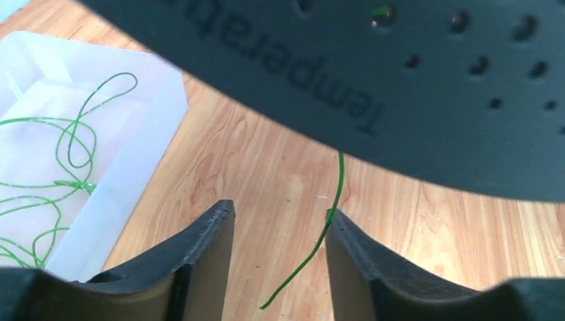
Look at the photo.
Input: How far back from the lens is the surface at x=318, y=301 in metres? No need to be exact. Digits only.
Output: 0.26
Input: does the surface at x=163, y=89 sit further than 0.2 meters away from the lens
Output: Yep
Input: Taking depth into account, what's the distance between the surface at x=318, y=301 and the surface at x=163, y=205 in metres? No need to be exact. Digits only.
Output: 0.15
